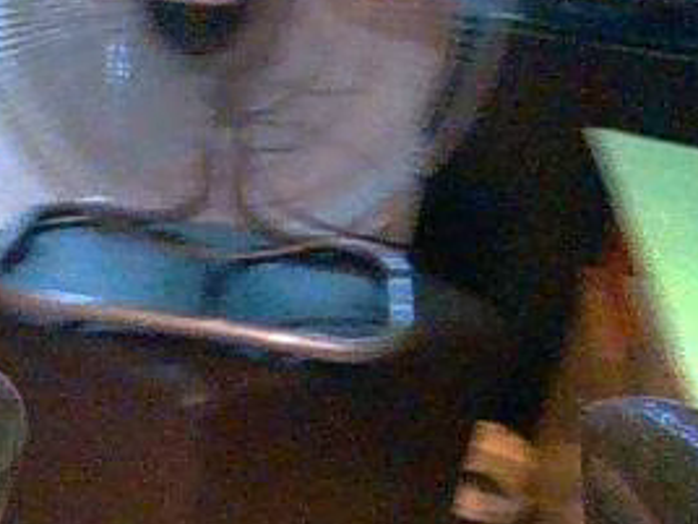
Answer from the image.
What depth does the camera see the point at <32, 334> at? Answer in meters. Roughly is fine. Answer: 0.89 m.
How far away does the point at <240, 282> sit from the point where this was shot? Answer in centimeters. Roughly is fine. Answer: 99 cm.
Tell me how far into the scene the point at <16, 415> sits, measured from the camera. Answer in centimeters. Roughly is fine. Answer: 10 cm.
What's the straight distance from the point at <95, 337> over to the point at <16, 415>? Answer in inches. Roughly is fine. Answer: 32 in.
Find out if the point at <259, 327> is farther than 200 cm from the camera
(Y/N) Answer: N.
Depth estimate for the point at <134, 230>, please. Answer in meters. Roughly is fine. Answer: 1.04 m.
